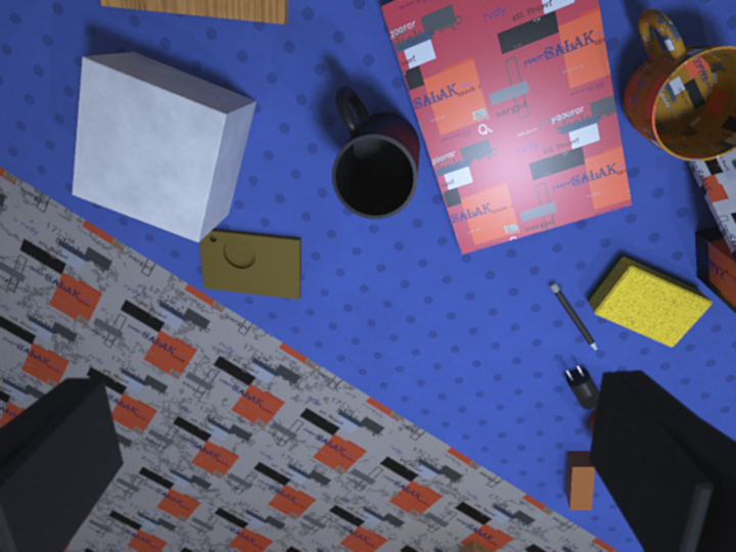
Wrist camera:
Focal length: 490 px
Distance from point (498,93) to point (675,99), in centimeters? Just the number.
15.5
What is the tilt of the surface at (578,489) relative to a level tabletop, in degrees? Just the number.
0
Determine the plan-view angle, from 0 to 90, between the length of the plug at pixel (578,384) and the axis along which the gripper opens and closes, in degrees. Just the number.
58
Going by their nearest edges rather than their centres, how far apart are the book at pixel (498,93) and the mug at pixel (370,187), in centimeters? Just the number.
0.5
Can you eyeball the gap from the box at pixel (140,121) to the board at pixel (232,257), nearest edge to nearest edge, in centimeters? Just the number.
1.8
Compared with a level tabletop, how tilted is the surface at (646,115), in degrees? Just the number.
89
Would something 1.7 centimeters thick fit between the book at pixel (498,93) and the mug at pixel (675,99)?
No.
